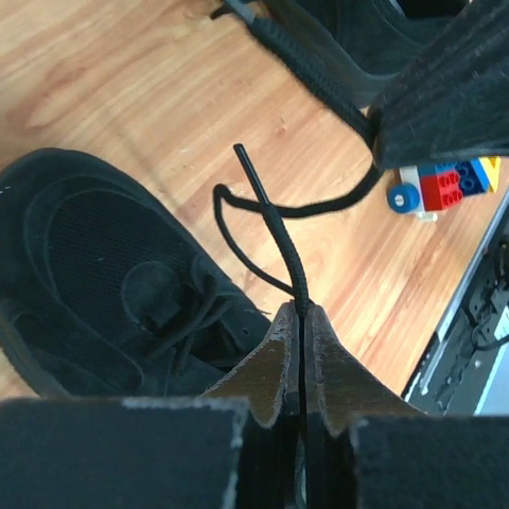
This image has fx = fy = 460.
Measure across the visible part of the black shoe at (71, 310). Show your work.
Real size ~ 10.5 cm
Opposite edges: (12, 365), (173, 218)
Apparent size = sqrt((173 - 12)**2 + (365 - 218)**2) = 218 px
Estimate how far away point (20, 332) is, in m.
0.20
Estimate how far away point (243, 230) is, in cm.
32.0
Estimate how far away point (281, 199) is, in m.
0.34
